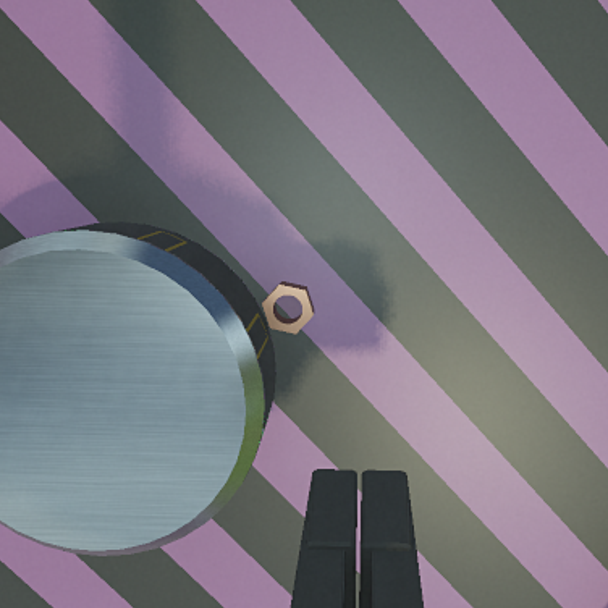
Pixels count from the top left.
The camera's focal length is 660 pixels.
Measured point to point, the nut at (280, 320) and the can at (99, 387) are 5.1 cm apart.
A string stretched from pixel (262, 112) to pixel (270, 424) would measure 9.1 cm.
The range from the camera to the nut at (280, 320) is 18.8 cm.
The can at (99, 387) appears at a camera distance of 16.4 cm.
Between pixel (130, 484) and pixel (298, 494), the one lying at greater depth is pixel (298, 494).
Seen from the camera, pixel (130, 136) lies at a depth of 18.6 cm.
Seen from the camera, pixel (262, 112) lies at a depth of 18.2 cm.
